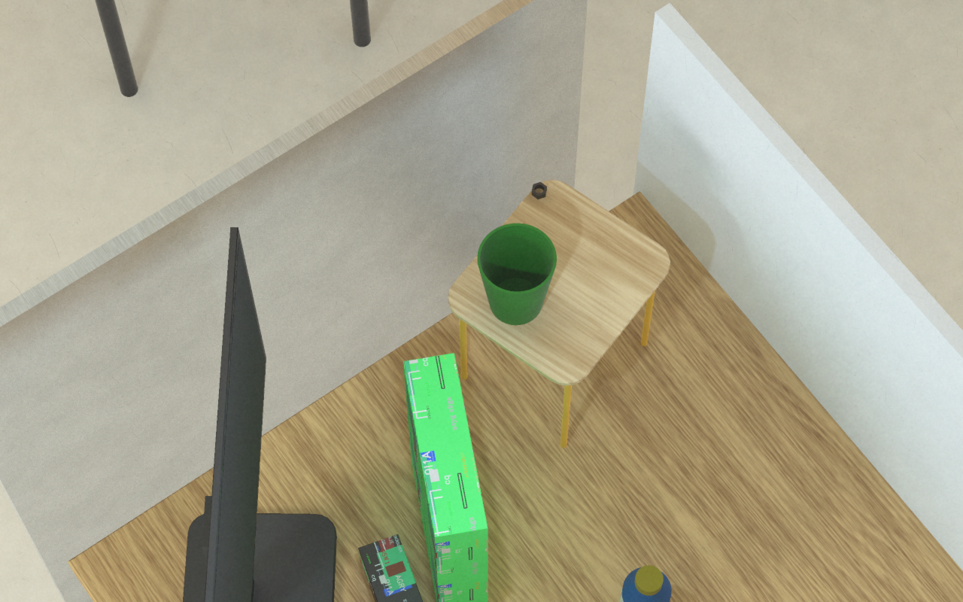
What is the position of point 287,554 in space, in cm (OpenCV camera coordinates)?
(-22.0, 28.8, 258.3)

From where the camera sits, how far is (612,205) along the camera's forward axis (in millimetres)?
3528

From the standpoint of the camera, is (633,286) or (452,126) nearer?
(633,286)

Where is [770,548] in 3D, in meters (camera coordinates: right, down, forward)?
(0.329, 0.283, 2.595)

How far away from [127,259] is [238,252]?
0.212 metres

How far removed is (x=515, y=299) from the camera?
2.397 metres

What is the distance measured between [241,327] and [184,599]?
0.399 metres

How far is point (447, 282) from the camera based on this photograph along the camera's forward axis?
3047mm

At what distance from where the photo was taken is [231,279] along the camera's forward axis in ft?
7.438

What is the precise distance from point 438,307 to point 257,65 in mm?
731

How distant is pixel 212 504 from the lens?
216.4 cm

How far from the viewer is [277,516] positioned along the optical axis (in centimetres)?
260.3

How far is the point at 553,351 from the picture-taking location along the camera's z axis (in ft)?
8.087

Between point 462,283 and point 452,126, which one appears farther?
point 452,126

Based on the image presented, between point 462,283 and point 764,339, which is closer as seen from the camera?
point 462,283

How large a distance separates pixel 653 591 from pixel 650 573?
0.068ft

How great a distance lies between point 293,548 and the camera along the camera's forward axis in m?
2.586
